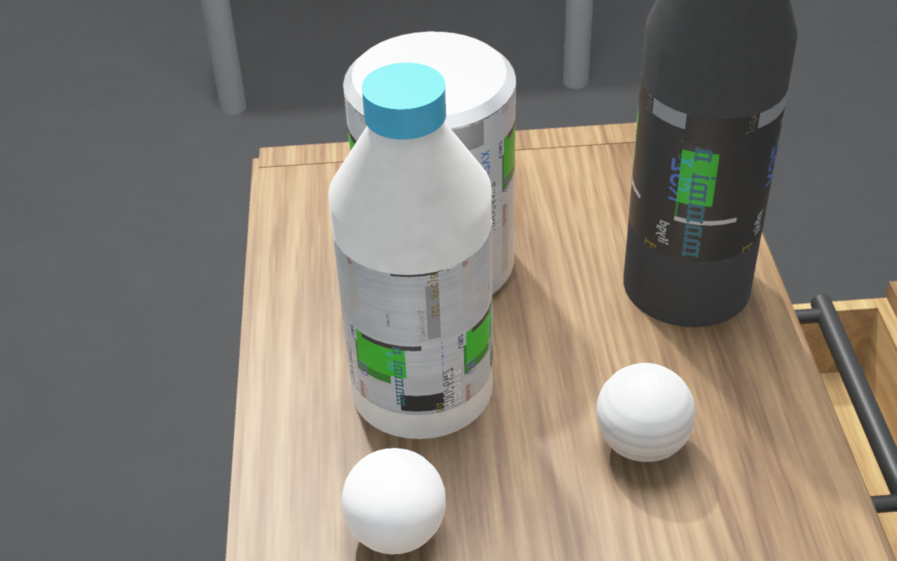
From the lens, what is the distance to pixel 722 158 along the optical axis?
20.02 inches

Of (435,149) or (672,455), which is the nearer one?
(435,149)

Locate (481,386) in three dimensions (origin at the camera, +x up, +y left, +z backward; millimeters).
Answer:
(-44, -14, -526)

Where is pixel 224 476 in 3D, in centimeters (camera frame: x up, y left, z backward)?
(-15.5, 17.8, -99.4)

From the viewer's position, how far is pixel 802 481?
1.660 feet

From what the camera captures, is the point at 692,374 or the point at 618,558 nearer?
the point at 618,558

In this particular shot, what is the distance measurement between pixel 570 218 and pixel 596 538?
0.196 meters

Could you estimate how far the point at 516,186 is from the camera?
65.4 centimetres

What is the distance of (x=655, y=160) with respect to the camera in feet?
1.720

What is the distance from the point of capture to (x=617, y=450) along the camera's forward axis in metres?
0.503

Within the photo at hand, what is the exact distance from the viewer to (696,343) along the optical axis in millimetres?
565

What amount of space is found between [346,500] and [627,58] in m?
1.045

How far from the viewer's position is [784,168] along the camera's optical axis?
1.269 metres

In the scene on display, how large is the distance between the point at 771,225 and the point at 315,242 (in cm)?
69.2

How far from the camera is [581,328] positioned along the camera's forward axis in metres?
0.574

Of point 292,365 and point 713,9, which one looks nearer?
point 713,9

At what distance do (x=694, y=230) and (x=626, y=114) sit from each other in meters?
0.832
